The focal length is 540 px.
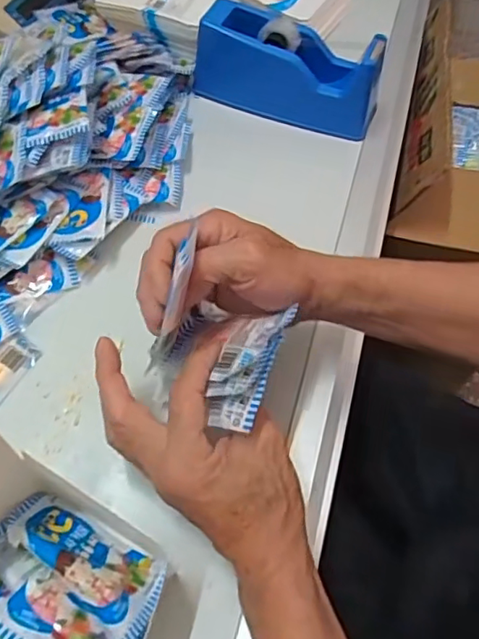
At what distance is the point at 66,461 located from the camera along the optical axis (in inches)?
16.44

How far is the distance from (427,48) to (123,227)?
55.9cm

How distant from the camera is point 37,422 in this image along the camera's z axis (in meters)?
0.42

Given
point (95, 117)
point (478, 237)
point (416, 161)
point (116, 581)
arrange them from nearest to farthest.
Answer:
point (116, 581) → point (95, 117) → point (416, 161) → point (478, 237)

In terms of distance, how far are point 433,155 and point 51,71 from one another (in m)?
0.43

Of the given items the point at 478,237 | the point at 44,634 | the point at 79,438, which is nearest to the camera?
the point at 44,634

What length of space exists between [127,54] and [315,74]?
21.1cm

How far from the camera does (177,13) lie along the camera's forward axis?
0.60m

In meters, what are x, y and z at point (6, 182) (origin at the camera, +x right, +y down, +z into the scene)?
(-0.199, -0.118, 0.433)

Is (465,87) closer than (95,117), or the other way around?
(95,117)

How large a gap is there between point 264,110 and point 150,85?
138 millimetres

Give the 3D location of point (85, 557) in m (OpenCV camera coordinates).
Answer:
(-0.095, 0.137, 0.358)

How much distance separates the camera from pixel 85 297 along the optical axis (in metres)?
0.47

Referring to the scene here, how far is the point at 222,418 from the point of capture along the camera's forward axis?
342mm

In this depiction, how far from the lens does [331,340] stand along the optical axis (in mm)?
456

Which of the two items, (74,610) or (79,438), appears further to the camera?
(79,438)

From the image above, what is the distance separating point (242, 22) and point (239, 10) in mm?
19

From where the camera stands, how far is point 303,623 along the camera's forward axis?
327 millimetres

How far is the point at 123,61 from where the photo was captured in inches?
21.70

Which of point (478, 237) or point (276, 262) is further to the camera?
point (478, 237)

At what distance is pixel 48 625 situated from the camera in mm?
314

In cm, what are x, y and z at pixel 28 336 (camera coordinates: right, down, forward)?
(-17.6, 1.0, 45.1)

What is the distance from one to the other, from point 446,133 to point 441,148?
0.03m
